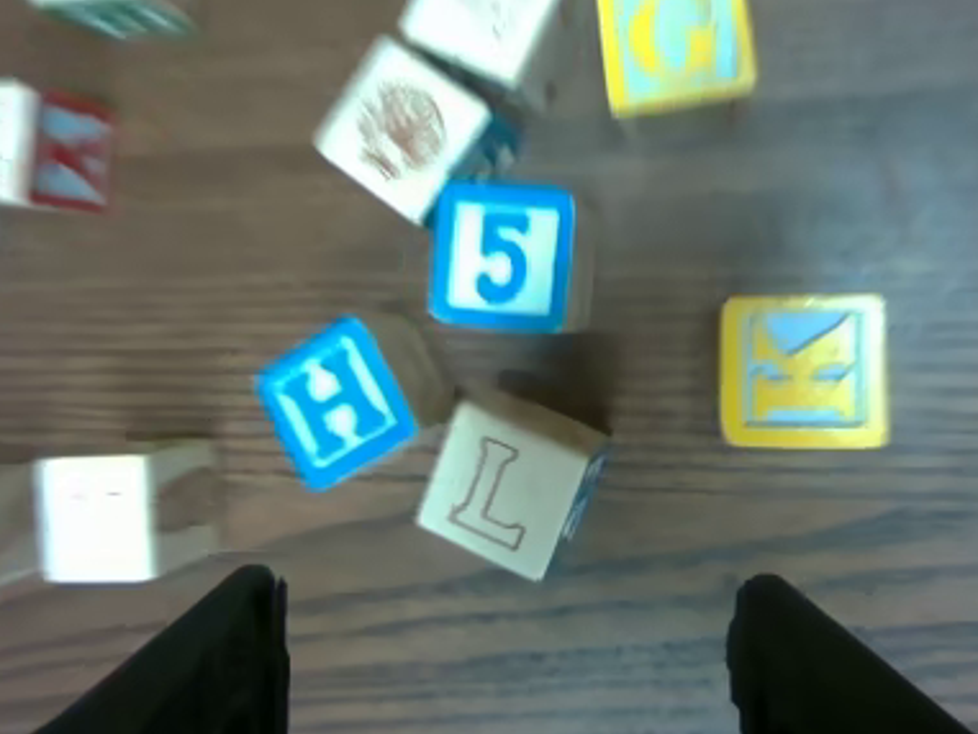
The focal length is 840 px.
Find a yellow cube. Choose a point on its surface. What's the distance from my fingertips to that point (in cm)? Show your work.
Where the fingertips would meet: pixel (527, 615), depth: about 9.5 cm
Yellow cube: pixel (802, 342), depth: about 16.1 cm
Forward = object depth - fingertip depth = 16.1 - 9.5 = 6.6 cm
Right of the fingertips: about 5.3 cm
Down from the fingertips: about -2.8 cm
Total distance = sqrt(forward^2 + right^2 + down^2) = sqrt(6.6^2 + 5.3^2 + (-2.8)^2) = 8.9 cm
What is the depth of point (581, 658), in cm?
20.2
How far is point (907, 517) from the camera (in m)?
0.18
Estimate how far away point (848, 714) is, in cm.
6.5
